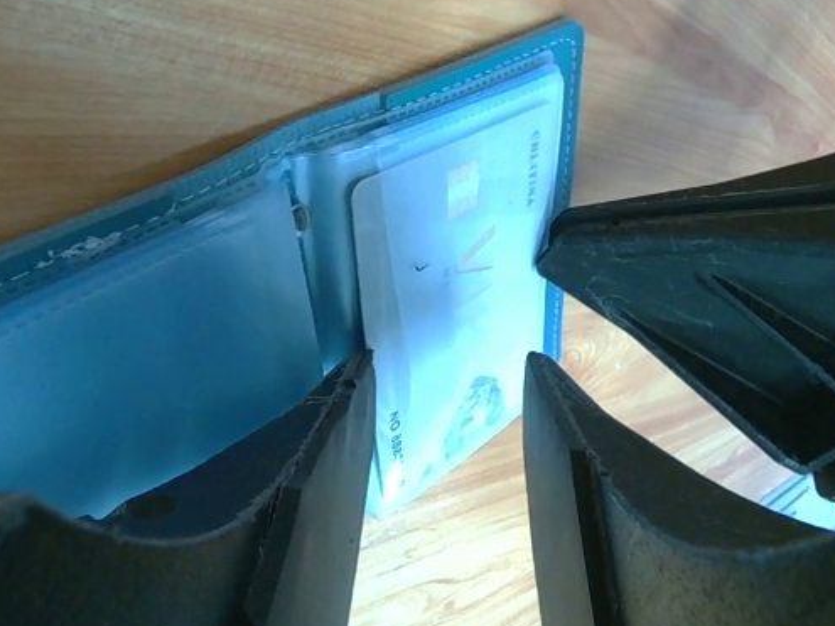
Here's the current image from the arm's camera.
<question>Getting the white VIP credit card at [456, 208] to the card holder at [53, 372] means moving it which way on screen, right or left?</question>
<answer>Left</answer>
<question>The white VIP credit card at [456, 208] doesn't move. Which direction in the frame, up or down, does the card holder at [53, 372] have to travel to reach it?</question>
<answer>Up</answer>
